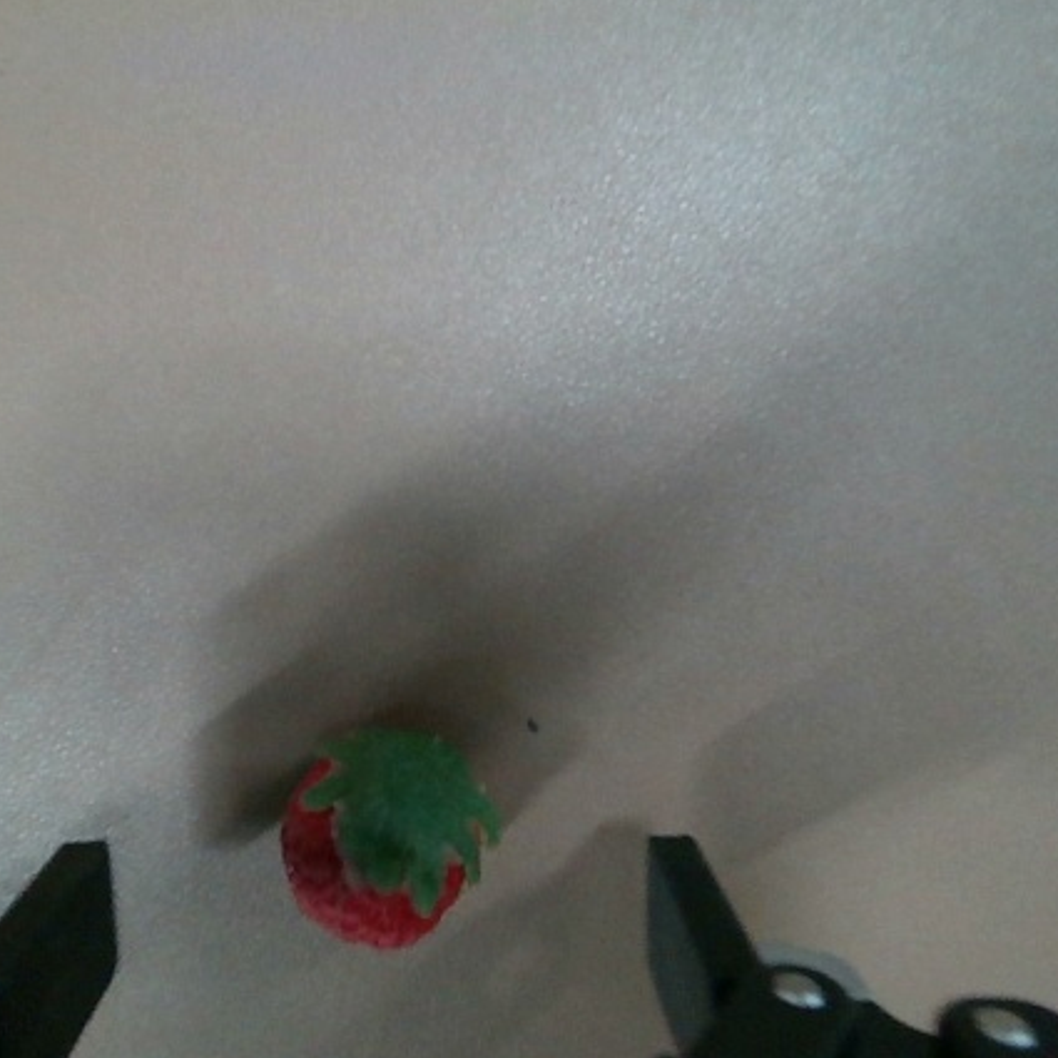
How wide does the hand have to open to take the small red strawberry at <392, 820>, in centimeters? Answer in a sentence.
The breadth of the small red strawberry at <392, 820> is about 2.9 cm.
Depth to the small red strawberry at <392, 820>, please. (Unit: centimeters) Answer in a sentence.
Measured from the camera, the small red strawberry at <392, 820> is 14.0 cm away.
